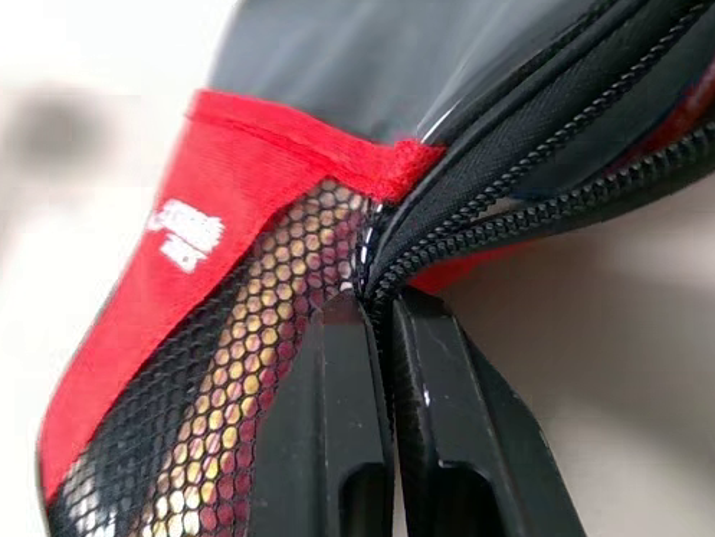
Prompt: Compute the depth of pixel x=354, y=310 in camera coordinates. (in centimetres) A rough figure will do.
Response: Looks like 9 centimeters.

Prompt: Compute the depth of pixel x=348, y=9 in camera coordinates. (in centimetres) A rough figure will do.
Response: Looks like 16 centimeters.

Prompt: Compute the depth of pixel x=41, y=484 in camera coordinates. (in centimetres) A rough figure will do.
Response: Looks like 13 centimeters.

